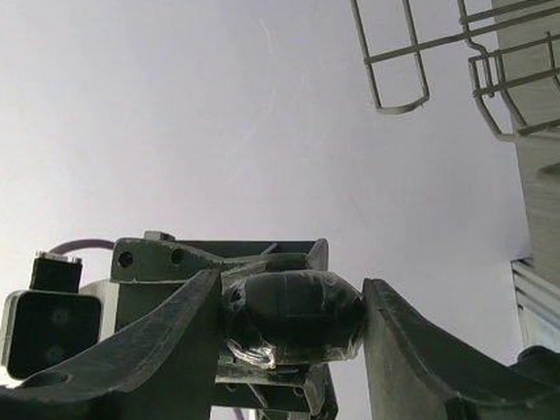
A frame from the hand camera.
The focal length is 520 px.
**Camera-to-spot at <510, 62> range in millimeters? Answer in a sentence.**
It's 639 millimeters away.

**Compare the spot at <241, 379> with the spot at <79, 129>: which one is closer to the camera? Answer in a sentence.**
That's the spot at <241, 379>.

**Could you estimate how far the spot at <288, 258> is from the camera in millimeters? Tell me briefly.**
Approximately 164 millimeters.

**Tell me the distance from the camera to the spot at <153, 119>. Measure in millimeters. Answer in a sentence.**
It's roughly 748 millimeters from the lens.

